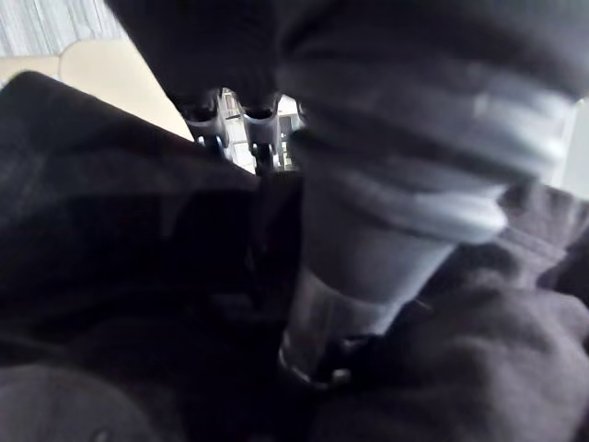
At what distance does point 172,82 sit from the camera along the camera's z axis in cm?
7.7

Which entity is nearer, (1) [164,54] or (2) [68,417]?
(1) [164,54]

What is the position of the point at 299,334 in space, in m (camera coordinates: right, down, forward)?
(-0.001, 0.029, 0.079)

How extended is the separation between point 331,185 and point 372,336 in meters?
0.043

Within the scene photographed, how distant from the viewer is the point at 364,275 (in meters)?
0.063

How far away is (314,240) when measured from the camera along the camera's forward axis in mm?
68

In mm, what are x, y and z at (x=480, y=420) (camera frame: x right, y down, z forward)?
(47, 49, 73)

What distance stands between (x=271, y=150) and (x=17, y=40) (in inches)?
55.54

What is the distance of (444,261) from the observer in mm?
103

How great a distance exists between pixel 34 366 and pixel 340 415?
0.122 metres

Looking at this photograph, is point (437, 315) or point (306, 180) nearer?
point (306, 180)

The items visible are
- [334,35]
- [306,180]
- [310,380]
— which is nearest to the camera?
[334,35]

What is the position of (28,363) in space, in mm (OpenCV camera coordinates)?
(-110, 53, 111)

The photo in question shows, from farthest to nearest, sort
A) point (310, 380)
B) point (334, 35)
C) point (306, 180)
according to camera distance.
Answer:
1. point (310, 380)
2. point (306, 180)
3. point (334, 35)

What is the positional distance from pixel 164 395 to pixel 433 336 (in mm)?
101

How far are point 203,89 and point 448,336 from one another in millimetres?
91

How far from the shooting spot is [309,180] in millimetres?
61

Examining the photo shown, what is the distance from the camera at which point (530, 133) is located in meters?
0.045

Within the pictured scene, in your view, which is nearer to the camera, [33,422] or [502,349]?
[502,349]

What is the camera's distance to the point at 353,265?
0.063 metres

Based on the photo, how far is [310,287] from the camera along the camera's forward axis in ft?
0.239

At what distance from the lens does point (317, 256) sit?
6.9 centimetres

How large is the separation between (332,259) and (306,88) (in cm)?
3.6
